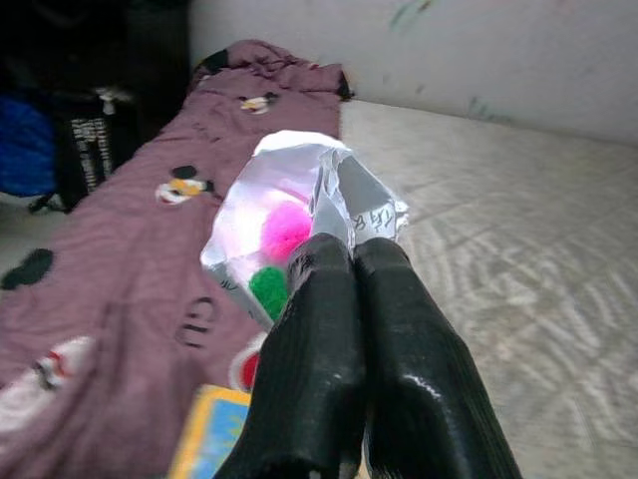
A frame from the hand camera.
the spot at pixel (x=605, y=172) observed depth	43 inches
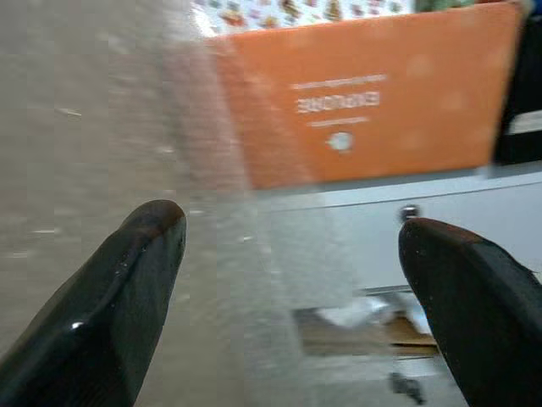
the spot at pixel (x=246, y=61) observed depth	11 inches
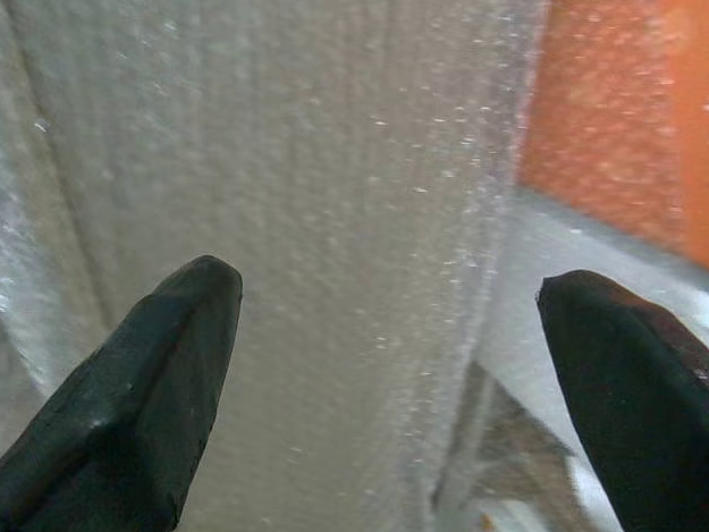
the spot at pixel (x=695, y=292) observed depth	9 inches
